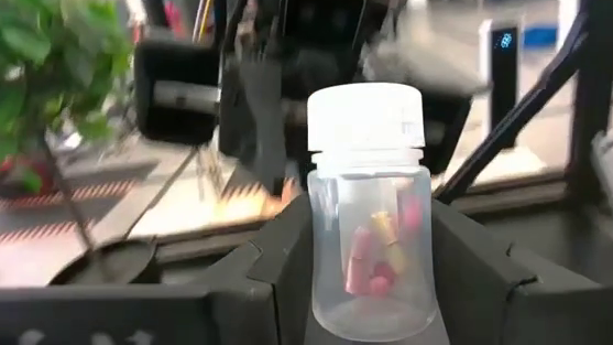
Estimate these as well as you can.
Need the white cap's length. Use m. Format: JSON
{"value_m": 0.031}
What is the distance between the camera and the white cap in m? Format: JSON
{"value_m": 0.091}
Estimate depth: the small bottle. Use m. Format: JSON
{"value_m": 0.086}
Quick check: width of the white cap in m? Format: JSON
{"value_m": 0.018}
